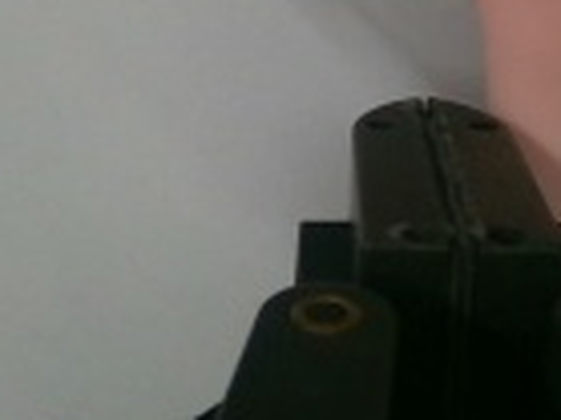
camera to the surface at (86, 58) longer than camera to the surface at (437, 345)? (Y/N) Y.
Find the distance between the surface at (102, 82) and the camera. 13.3 cm.
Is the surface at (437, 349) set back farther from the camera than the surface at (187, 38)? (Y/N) N.
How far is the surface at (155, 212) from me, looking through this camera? 13.0 cm.
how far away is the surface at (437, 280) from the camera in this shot 7.2 cm.
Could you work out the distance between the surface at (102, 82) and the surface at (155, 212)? 2.1 cm.
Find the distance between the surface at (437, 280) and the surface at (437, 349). 0.6 cm.
